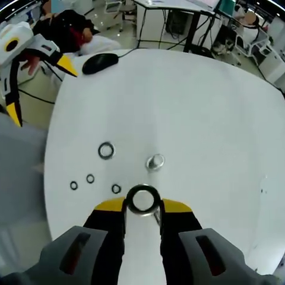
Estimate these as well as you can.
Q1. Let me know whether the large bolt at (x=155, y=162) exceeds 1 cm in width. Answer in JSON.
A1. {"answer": true}

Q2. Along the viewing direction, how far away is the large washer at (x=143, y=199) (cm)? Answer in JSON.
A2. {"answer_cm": 22.1}

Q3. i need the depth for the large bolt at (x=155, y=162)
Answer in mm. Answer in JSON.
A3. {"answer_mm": 217}

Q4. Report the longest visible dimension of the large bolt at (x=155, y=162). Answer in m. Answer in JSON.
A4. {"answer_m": 0.038}

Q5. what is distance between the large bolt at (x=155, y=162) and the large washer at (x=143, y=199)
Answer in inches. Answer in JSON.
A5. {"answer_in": 2.9}

